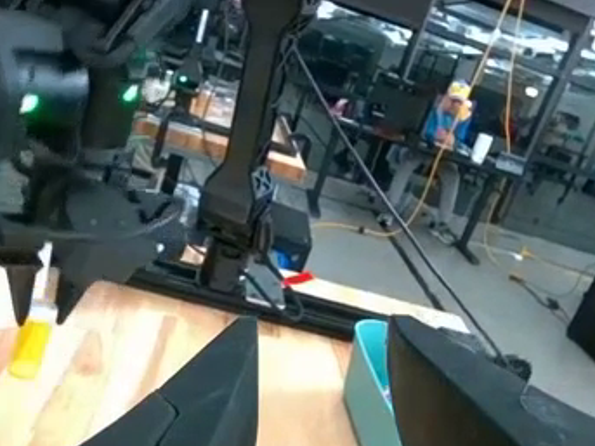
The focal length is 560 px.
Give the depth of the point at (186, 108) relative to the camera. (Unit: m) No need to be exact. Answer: 1.68 meters
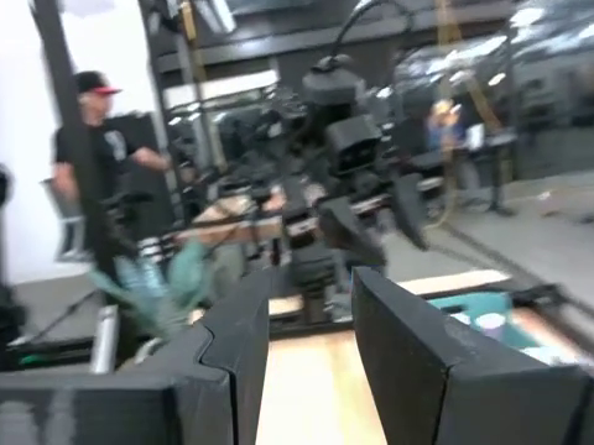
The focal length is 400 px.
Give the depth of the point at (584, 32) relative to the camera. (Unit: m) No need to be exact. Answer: 4.38 meters
